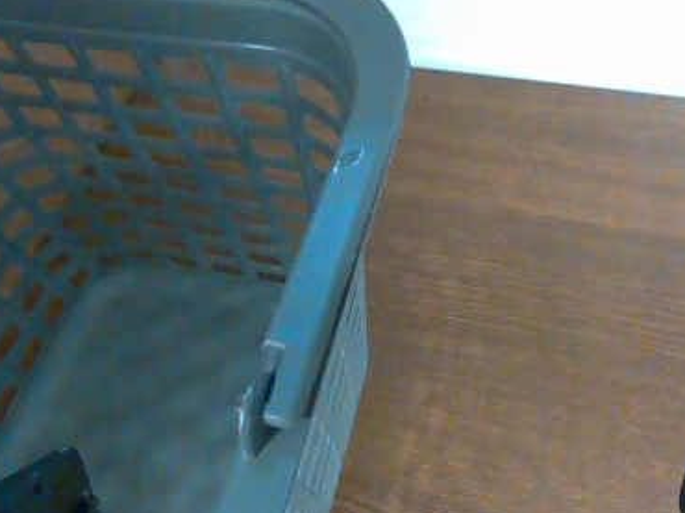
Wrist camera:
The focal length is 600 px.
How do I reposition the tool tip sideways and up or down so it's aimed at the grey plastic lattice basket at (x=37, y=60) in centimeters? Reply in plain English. That's 17.7 cm to the left and 3.3 cm up.
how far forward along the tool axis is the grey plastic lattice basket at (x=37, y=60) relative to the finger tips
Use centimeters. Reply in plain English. 24.3 cm ahead.
